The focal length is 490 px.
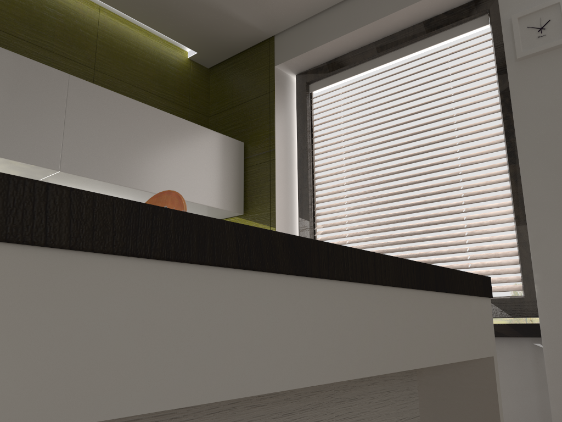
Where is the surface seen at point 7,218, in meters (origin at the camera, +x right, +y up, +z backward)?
(-0.21, -0.01, -0.38)

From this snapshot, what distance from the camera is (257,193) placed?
273cm

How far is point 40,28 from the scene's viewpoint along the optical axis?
7.70 ft

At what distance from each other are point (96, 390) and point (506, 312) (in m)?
1.87

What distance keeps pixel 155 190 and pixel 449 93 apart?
12057mm

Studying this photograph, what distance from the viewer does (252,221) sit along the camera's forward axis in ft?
8.92

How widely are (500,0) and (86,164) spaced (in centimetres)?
179

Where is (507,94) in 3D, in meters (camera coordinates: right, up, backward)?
(0.97, 0.50, -2.08)

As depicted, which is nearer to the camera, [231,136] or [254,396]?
[254,396]

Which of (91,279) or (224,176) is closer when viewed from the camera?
(91,279)

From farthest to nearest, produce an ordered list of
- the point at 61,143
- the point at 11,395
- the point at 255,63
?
1. the point at 255,63
2. the point at 61,143
3. the point at 11,395

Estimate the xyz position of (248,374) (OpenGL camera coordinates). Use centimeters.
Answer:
(-4, -19, -55)

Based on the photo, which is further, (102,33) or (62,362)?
(102,33)

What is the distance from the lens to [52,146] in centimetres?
196

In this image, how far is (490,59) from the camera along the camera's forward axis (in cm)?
1334

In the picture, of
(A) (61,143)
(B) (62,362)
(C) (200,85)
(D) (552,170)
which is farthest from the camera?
(C) (200,85)

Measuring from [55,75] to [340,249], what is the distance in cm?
175

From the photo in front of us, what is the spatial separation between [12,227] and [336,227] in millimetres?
11151

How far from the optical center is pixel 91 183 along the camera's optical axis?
7.01 ft

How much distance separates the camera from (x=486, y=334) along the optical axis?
1.18 metres

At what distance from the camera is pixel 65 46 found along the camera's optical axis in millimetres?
2432

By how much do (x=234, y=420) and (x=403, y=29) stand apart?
222 cm

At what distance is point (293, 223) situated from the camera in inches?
107
